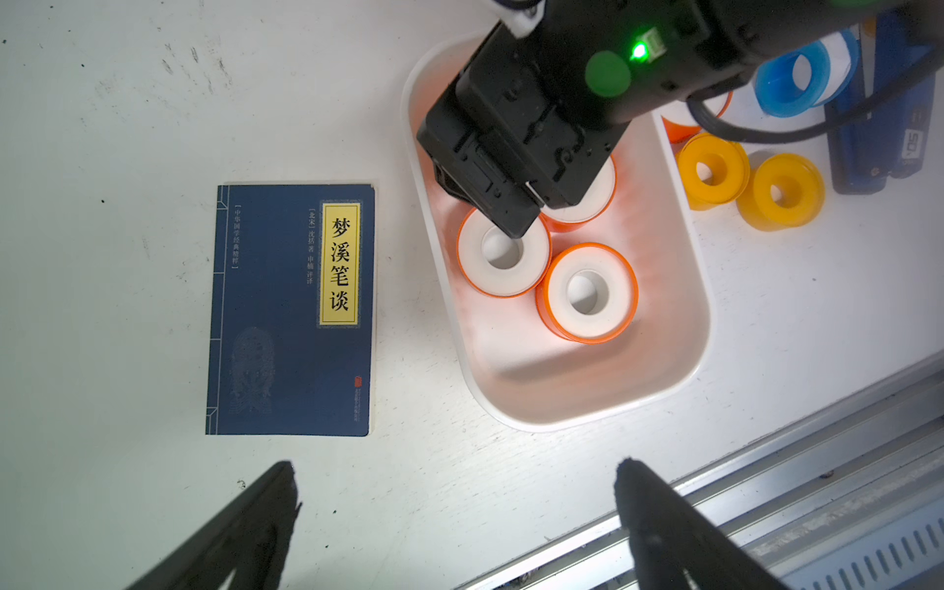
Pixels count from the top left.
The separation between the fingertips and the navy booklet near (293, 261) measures 22.8 cm.
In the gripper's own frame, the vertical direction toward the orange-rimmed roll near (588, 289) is down.
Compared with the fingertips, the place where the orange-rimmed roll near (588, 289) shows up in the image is higher.
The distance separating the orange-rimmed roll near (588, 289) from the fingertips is 20.6 cm.
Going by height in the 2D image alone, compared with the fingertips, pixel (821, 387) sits higher.
